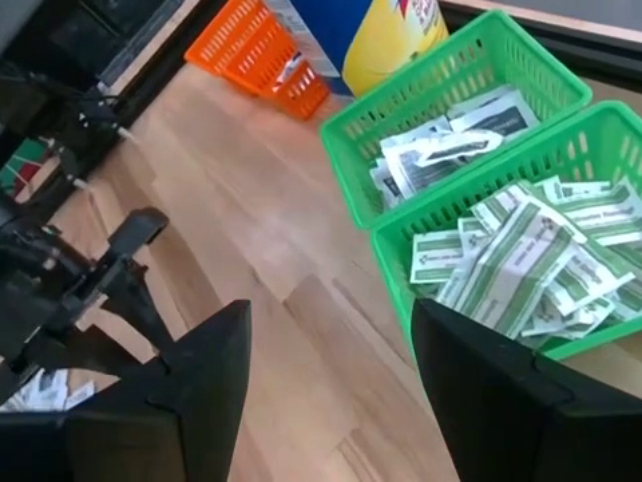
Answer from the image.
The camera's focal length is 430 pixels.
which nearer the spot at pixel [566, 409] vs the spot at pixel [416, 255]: the spot at pixel [566, 409]
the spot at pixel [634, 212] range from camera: 211 mm
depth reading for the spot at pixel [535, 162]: 257 mm
